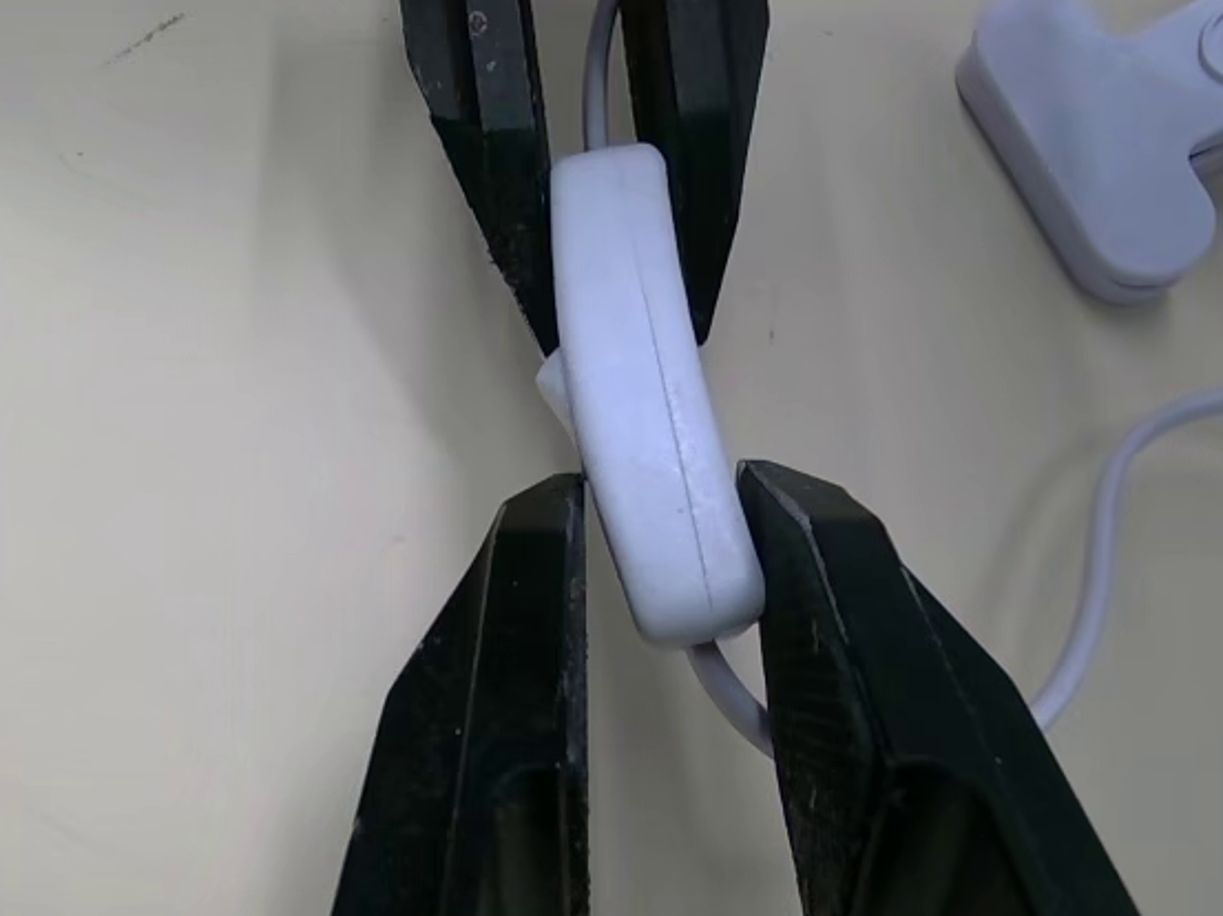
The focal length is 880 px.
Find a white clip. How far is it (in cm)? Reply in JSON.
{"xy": [624, 379], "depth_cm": 9.1}
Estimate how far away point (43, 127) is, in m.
0.16
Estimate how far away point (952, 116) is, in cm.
20.1
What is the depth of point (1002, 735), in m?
0.06
